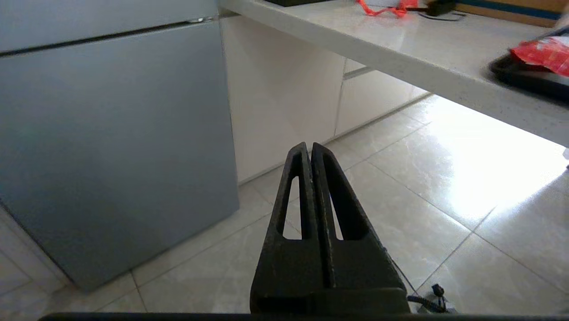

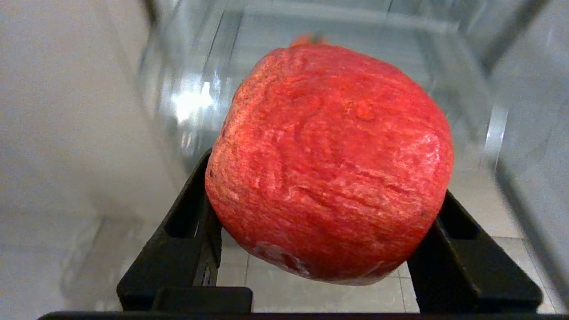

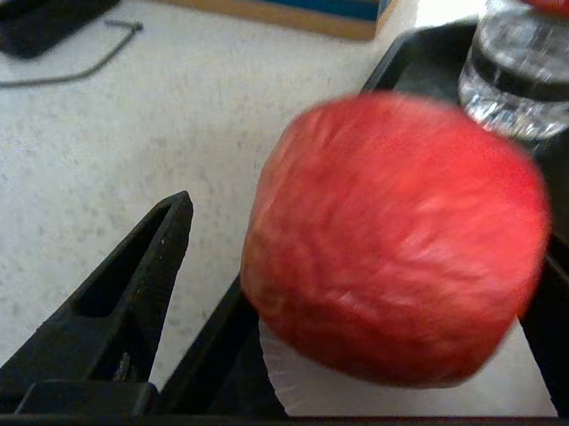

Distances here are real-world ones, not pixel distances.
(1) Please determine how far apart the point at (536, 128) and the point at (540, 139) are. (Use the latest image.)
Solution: 0.8 cm
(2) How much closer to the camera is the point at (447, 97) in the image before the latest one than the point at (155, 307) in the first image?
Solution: 41.5 cm
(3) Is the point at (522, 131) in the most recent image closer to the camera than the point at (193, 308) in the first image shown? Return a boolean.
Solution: True
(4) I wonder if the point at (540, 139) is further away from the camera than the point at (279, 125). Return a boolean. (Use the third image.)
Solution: False
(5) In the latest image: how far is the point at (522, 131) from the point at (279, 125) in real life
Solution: 13.9 cm
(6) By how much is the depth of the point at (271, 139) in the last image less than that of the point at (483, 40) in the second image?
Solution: 29.7 cm
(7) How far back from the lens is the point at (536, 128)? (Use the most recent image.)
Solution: 19.4 cm
